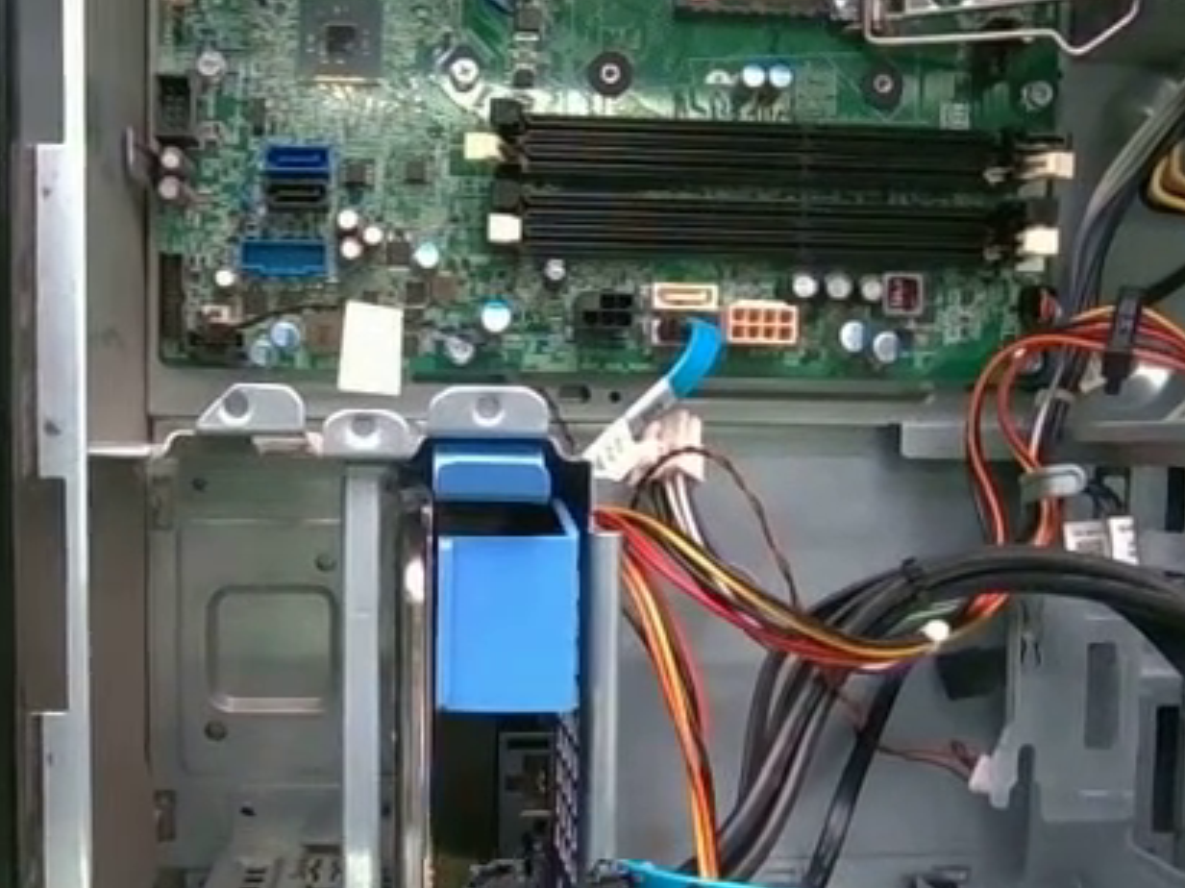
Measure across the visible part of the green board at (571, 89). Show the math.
Real size ≈ 24.1 cm
Edges: (157, 89), (1053, 89)
Apparent size = 1053 - 157 = 896 px
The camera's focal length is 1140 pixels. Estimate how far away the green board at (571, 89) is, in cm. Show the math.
Distance from the camera = focal length · real size / apparent size = 1140 · 24.1 / 896 = 30.7 cm
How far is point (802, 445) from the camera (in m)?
0.324
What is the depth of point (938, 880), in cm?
33.3
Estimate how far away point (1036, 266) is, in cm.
31.3
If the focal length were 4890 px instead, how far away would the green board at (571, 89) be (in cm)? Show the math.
Distance from the camera = focal length · real size / apparent size = 4890 · 24.1 / 896 = 131.5 cm
